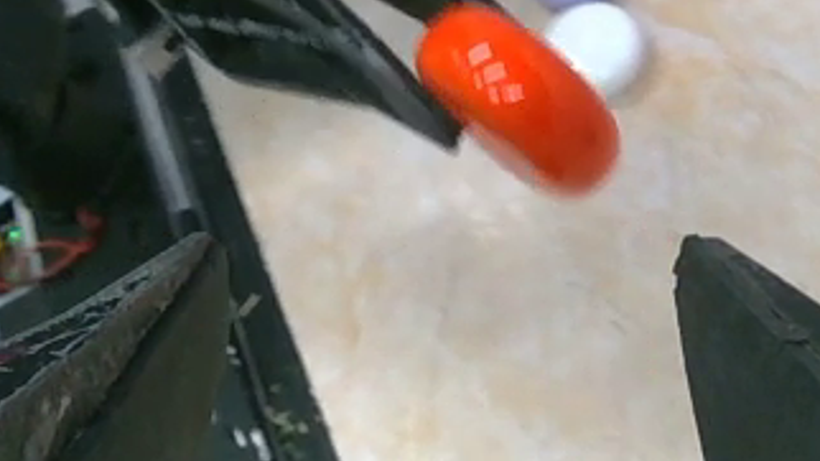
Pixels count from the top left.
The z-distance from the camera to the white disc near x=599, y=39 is 47 cm.
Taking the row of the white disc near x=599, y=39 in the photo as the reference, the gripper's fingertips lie below it.
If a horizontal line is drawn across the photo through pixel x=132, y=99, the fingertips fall below it.
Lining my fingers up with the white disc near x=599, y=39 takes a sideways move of 6 cm right.
